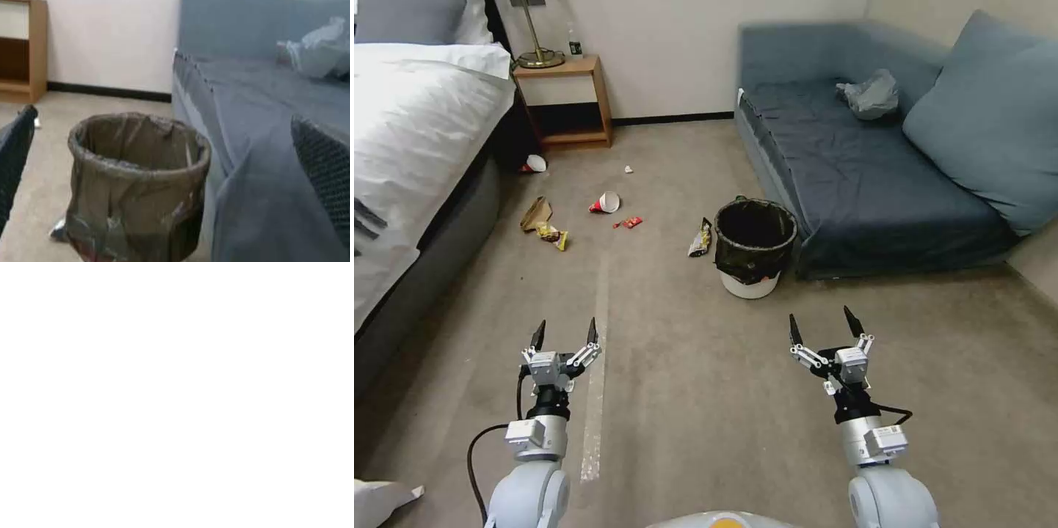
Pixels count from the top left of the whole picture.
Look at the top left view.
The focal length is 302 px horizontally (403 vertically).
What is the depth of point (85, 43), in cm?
181.6
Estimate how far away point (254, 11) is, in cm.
164.0
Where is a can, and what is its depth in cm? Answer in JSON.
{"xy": [135, 214], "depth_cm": 43.5}
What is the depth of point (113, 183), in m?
0.429
